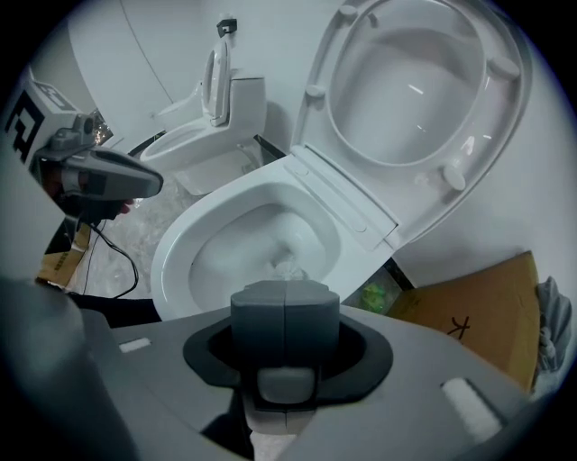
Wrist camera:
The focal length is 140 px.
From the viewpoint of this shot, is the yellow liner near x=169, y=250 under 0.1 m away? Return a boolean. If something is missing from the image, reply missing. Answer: missing
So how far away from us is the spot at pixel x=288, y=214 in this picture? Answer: 0.431 m
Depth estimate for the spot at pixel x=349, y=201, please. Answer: 0.273 m
